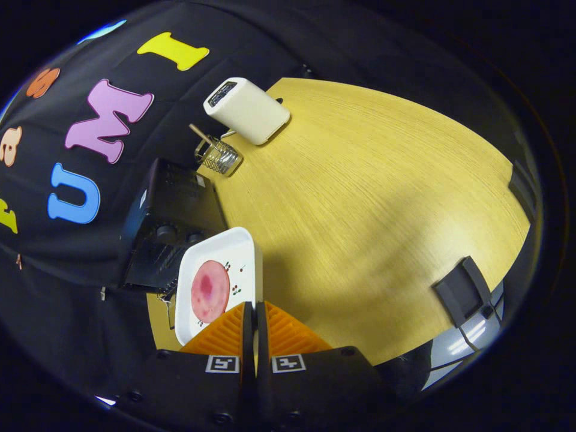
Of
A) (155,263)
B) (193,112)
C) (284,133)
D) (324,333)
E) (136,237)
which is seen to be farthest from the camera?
(193,112)

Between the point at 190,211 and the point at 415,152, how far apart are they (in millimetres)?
409

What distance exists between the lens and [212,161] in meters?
0.485

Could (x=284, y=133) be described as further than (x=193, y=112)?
No

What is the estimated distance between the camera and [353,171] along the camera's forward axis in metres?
0.294

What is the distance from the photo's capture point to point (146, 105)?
0.486 metres

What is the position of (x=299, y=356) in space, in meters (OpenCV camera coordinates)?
(0.008, 0.071, 0.067)

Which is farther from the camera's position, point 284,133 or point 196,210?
point 284,133

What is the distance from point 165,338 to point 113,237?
665 millimetres

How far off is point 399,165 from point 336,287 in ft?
0.716

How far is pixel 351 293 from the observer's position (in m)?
0.230

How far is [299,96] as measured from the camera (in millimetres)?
458

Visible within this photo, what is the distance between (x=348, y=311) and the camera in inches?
8.71

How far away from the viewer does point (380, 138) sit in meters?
0.278

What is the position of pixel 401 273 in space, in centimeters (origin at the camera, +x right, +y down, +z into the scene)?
(14.1, 7.7, 20.2)

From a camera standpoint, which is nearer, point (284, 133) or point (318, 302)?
point (318, 302)

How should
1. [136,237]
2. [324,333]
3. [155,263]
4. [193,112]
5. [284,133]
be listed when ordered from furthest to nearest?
[193,112] → [284,133] → [155,263] → [136,237] → [324,333]

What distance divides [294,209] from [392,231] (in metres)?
0.172

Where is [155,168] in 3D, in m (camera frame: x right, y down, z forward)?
(-0.290, -0.128, 0.354)

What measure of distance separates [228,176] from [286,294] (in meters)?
0.391

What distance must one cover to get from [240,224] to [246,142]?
0.294 metres

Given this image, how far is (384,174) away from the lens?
0.259m

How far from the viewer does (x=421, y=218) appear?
20.9 cm
